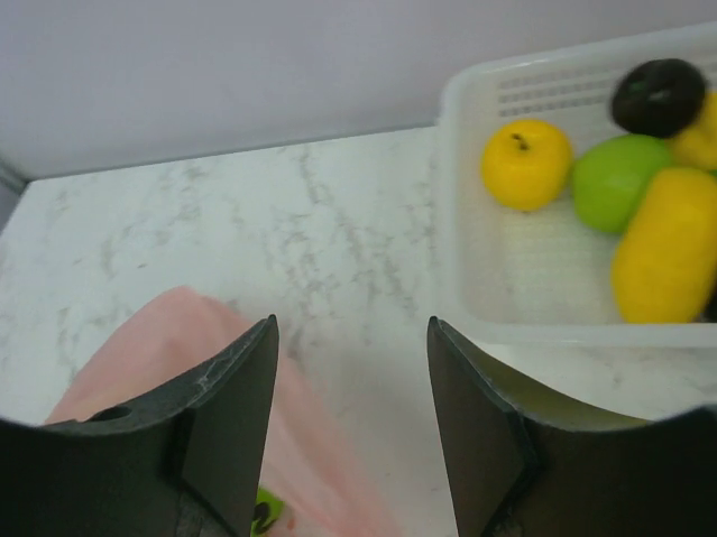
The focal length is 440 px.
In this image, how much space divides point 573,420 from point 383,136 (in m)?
0.50

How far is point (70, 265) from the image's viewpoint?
57.1 cm

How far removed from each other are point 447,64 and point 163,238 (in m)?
0.39

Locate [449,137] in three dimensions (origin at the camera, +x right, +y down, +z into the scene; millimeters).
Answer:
(75, -109, 363)

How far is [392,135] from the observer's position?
528 mm

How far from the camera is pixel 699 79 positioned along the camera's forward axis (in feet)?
1.08

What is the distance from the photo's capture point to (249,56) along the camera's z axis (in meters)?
0.48

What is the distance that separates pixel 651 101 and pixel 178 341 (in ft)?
1.42

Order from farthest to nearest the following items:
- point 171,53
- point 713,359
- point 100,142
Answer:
1. point 100,142
2. point 171,53
3. point 713,359

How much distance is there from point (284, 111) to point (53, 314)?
38.1cm

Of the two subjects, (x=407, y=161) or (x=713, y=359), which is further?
(x=407, y=161)

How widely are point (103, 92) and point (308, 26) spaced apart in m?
0.29

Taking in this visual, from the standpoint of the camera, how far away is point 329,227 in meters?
0.49

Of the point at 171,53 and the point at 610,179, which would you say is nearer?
the point at 610,179

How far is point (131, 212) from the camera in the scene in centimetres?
59.0

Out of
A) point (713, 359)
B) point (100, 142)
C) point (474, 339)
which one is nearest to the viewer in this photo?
point (474, 339)

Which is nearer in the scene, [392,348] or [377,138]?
[392,348]

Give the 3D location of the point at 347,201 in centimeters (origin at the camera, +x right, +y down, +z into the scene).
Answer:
(-1.3, -7.6, 49.6)

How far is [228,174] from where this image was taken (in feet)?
1.88

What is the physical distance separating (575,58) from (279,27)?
286 millimetres

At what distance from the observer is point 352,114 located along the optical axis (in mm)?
543

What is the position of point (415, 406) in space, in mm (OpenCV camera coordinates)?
(48, 116, 367)

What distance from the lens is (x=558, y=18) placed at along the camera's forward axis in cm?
41.7
